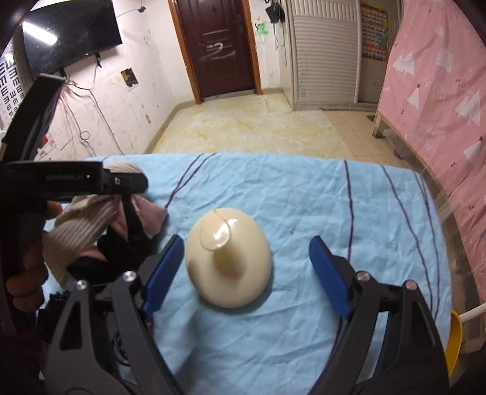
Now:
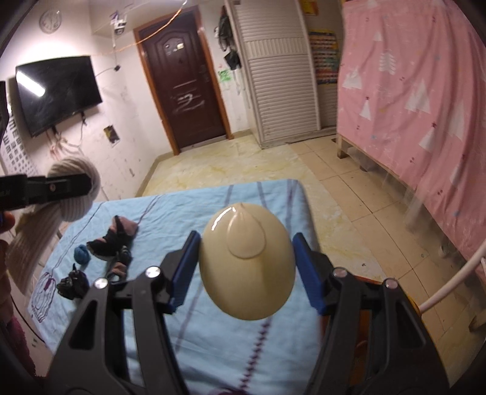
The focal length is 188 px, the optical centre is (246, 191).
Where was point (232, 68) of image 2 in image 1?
[273, 22]
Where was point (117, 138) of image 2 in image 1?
[135, 82]
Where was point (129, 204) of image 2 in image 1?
[148, 164]
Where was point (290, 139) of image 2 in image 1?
[324, 106]
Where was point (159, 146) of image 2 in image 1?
[180, 93]
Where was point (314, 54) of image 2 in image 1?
[363, 26]
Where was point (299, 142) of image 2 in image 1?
[333, 110]
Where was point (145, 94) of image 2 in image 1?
[171, 39]
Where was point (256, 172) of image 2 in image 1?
[286, 133]
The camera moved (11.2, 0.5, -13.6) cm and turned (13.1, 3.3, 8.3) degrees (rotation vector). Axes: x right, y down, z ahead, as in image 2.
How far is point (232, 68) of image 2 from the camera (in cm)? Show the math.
In image 1: (273, 22)
Lens distortion: too large to triangulate
Depth by eye ~ 164.2 cm
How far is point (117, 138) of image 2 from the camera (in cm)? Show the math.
In image 1: (135, 82)
Lens distortion: too large to triangulate
Depth by eye ~ 158.5 cm
